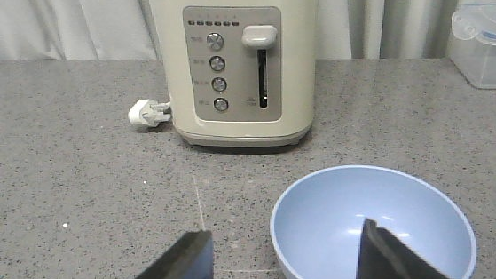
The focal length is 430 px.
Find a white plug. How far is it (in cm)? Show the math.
Position in the image: (146, 113)
Opposite edges: (149, 99), (149, 126)
Size in pixels = 126 - 99 = 27 px
Real size: about 2.9 cm
Depth = focal length * real size / size in pixels = 430 * 2.9 / 27 = 46.2 cm
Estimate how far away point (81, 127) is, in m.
0.504
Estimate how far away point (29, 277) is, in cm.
32.8
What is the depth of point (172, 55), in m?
0.394
